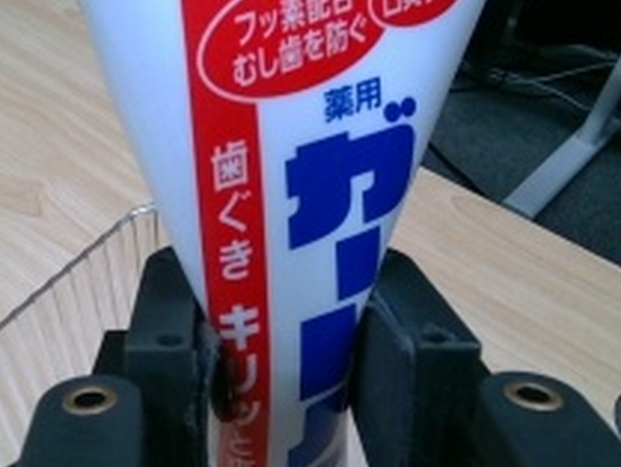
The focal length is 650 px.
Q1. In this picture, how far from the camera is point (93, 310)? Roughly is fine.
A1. approximately 18 cm

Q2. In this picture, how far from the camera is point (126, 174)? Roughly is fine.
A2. approximately 36 cm

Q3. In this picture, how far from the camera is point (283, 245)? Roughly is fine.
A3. approximately 7 cm

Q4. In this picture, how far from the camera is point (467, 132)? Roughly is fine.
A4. approximately 172 cm

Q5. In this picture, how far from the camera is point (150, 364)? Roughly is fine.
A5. approximately 7 cm

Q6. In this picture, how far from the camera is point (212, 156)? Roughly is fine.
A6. approximately 7 cm

